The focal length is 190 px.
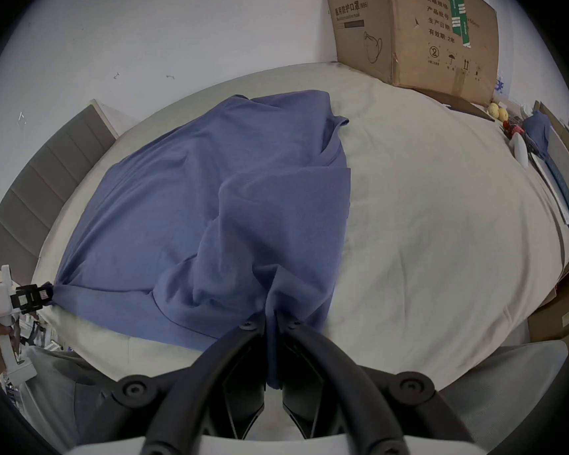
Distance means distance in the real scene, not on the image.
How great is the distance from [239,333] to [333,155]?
0.668 ft

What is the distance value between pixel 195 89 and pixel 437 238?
4.011 feet

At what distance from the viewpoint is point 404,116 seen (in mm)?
257

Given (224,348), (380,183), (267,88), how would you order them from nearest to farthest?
(224,348) < (380,183) < (267,88)

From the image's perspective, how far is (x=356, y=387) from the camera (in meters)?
0.042

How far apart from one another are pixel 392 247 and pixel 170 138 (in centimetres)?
44.6

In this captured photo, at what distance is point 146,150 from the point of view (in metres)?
0.351

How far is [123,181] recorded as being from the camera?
30.1 cm

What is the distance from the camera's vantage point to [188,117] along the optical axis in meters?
0.450

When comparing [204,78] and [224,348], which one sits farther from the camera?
[204,78]

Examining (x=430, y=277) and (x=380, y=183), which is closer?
(x=430, y=277)

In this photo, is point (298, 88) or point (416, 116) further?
point (298, 88)

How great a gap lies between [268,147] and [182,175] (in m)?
0.134

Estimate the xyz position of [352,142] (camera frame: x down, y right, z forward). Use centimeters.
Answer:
(-11.2, 9.0, 22.3)

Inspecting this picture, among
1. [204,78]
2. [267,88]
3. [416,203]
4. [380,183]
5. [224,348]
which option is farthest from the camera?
[204,78]

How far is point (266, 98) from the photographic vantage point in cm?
30.9

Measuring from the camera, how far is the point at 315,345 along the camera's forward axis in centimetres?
6.8

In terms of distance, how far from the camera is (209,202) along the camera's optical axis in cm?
20.8

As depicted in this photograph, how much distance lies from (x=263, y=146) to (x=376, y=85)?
42.7 centimetres

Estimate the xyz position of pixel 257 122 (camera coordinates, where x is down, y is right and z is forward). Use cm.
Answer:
(-16.8, -4.2, 27.0)

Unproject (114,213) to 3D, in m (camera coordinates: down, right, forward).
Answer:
(-0.027, -0.289, 0.234)

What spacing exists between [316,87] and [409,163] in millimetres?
355

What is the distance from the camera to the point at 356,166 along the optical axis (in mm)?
196
